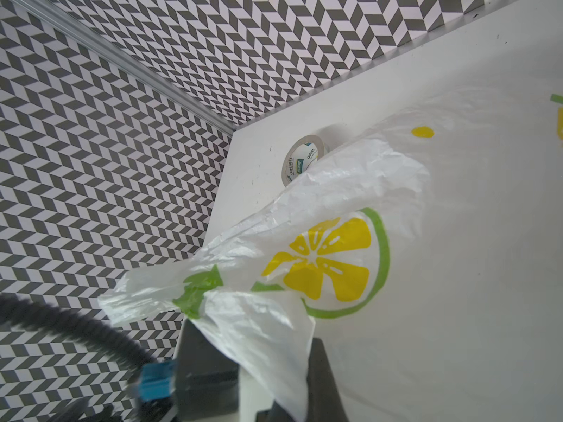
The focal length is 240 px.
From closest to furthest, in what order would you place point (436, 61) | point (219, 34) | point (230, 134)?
point (436, 61), point (219, 34), point (230, 134)

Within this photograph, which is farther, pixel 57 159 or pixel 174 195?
pixel 174 195

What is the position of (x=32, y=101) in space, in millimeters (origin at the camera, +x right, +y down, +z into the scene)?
(-518, -213, 523)

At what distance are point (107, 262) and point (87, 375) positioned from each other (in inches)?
10.04

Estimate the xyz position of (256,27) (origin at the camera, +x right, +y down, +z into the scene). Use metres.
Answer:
(-0.044, -0.311, 0.439)

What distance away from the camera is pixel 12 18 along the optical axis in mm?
502

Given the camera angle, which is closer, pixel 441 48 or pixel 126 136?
pixel 441 48

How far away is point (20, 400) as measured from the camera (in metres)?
0.513

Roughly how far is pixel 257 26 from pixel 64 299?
2.254 feet

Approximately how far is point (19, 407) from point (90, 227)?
0.368 meters

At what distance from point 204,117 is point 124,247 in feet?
1.355

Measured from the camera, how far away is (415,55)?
0.361 metres

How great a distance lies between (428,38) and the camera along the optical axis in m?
0.355

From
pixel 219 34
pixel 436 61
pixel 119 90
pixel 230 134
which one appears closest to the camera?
pixel 436 61

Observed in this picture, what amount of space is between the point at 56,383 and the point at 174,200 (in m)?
0.469

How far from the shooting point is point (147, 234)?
2.199 feet

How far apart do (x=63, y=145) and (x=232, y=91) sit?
0.400m

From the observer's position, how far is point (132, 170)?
64.6cm

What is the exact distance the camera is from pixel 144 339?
2.184 ft

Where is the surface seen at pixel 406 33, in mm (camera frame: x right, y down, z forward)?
(198, -262, 371)

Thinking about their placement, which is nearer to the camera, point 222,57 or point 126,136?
point 222,57

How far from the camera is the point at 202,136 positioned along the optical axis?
2.524ft

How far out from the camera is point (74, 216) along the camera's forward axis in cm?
56.7
